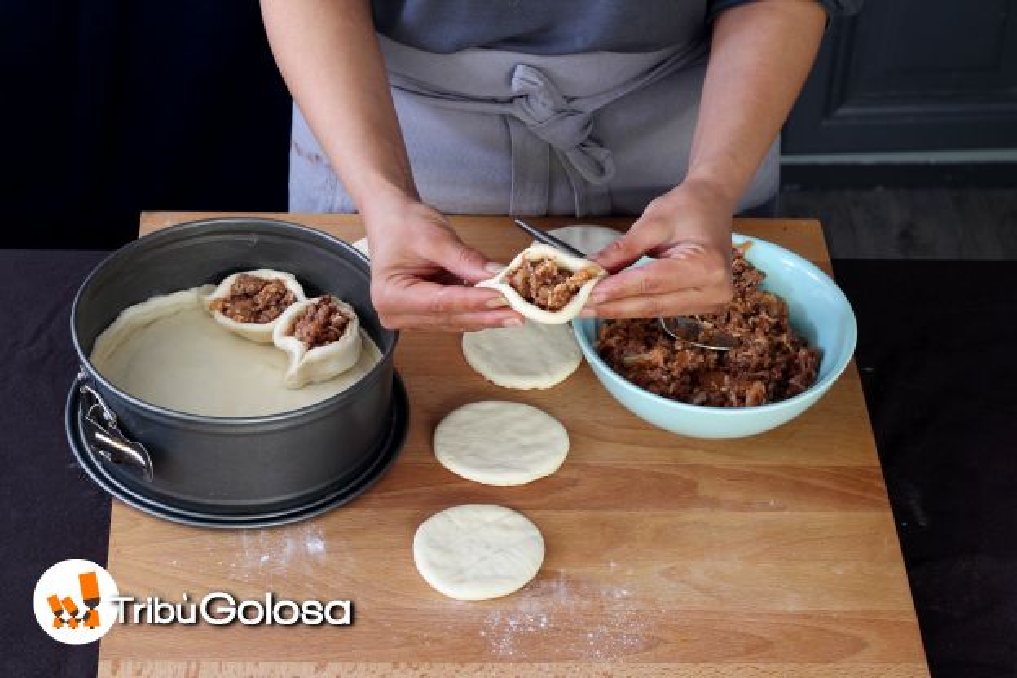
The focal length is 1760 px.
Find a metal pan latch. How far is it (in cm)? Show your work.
Location: (110, 434)
Edges: (79, 375), (147, 481)
Apparent size = sqrt((147 - 79)^2 + (481 - 375)^2) = 126 px
Real size ≈ 8.6 cm
Depth = focal length * real size / apparent size = 1760 * 8.6 / 126 = 120.1 cm
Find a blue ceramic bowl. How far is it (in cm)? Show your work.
Location: (807, 320)
Edges: (631, 411), (849, 303)
Apparent size = sqrt((849 - 631)^2 + (411 - 303)^2) = 243 px
Real size ≈ 18.3 cm
Depth = focal length * real size / apparent size = 1760 * 18.3 / 243 = 132.5 cm
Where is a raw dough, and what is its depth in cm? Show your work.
Location: (204, 361)
Edges: (96, 341), (354, 383)
Apparent size = sqrt((354 - 96)^2 + (383 - 341)^2) = 261 px
Real size ≈ 19.0 cm
Depth = focal length * real size / apparent size = 1760 * 19.0 / 261 = 128.1 cm
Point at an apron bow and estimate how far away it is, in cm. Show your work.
Location: (559, 124)
Edges: (514, 70), (610, 180)
Apparent size = sqrt((610 - 514)^2 + (180 - 70)^2) = 146 px
Real size ≈ 11.6 cm
Depth = focal length * real size / apparent size = 1760 * 11.6 / 146 = 139.8 cm
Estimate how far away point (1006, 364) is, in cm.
154.8
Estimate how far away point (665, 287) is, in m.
1.215
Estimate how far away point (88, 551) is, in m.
1.322
